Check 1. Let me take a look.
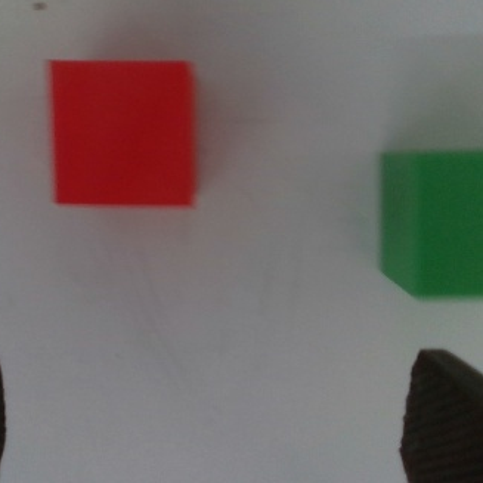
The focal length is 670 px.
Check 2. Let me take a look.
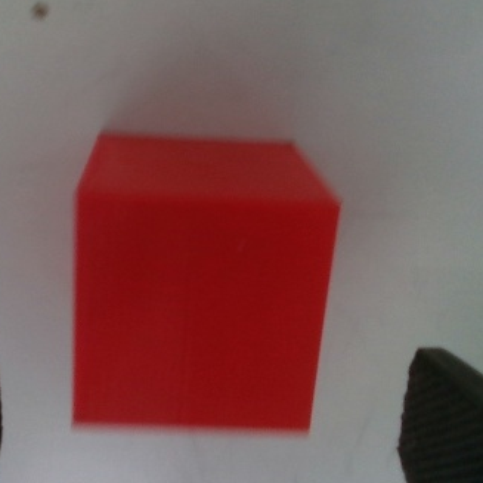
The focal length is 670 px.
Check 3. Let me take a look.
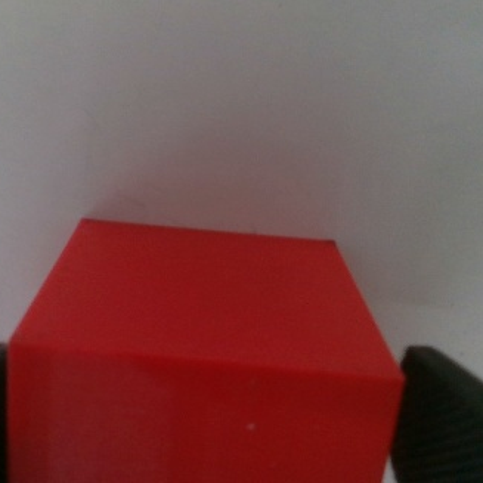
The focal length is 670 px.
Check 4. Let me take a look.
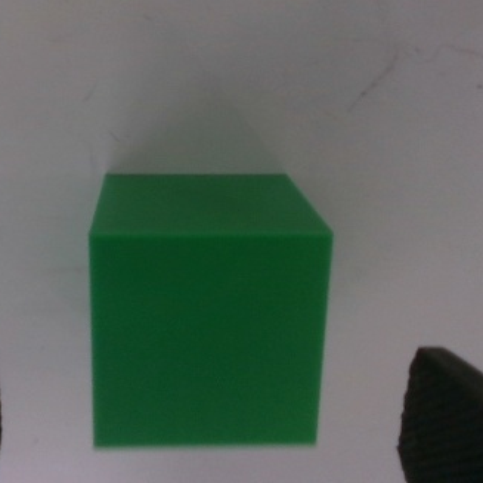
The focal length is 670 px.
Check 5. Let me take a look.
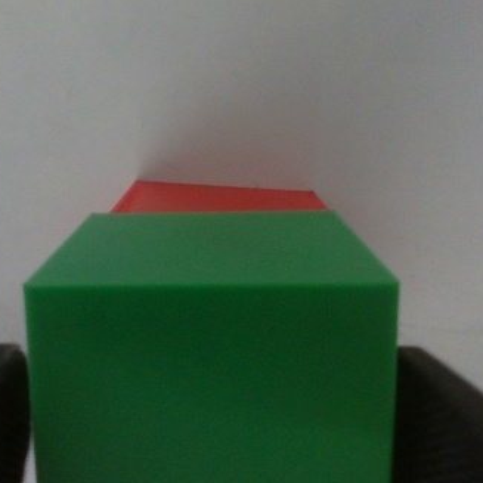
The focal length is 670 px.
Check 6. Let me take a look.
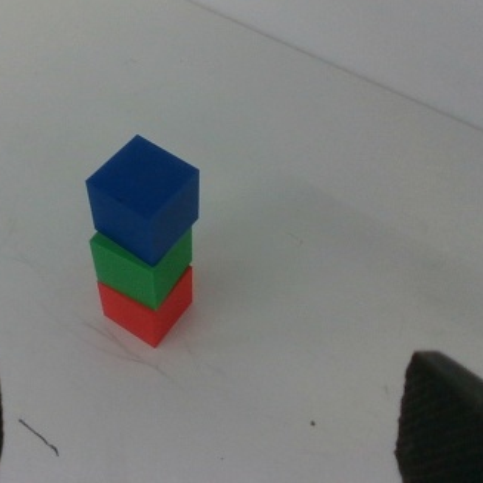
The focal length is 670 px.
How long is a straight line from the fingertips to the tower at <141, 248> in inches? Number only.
11.7

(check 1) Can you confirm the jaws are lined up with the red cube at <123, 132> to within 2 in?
yes

